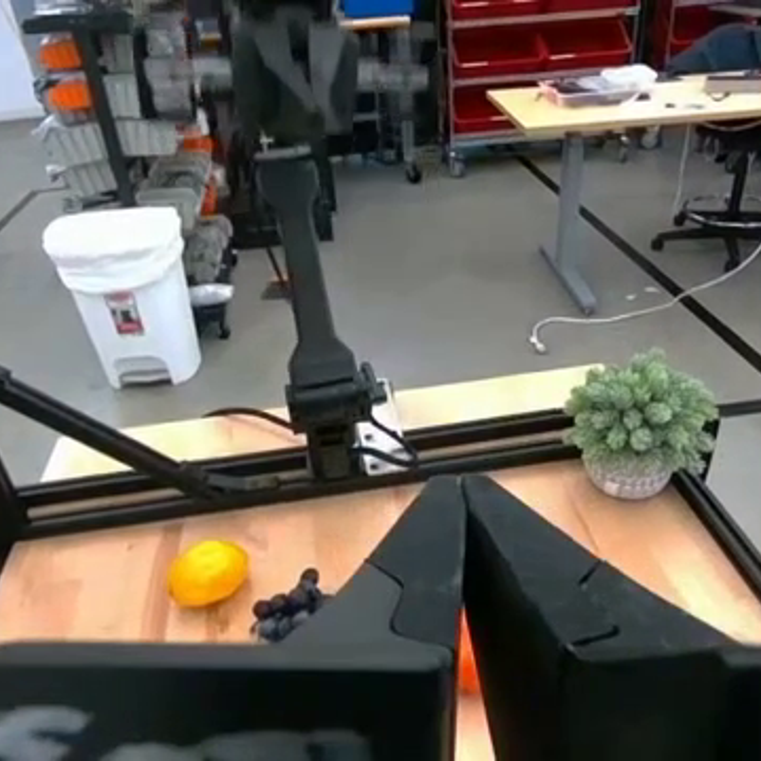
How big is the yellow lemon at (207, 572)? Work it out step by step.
Physical span ≈ 7.7 cm
Edge pixels: (169, 592), (247, 553)
Span in the image = sqrt((247 - 169)^2 + (592 - 553)^2) = 87 px
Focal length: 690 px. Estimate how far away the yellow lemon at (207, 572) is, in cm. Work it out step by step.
Depth = focal length * physical span / span in the image = 690 * 7.7 / 87 = 61.1 cm
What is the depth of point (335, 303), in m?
3.010
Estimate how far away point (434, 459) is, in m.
0.780
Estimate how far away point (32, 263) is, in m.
3.518
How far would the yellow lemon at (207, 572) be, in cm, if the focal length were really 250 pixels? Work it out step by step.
Depth = focal length * physical span / span in the image = 250 * 7.7 / 87 = 22.1 cm
